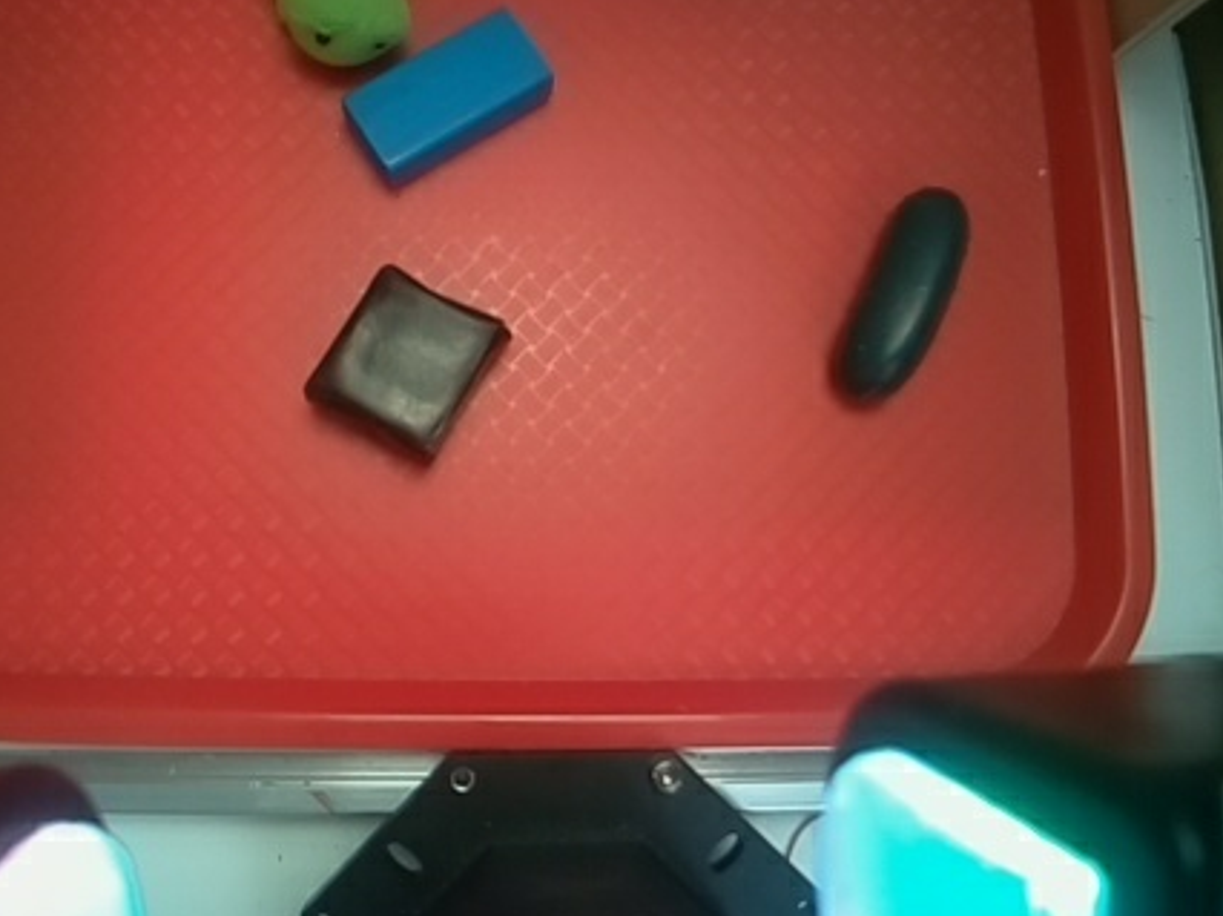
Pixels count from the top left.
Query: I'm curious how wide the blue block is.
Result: 3.2 centimeters.
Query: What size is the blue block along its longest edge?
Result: 6.2 centimeters.
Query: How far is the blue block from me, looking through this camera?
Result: 28.5 centimeters.
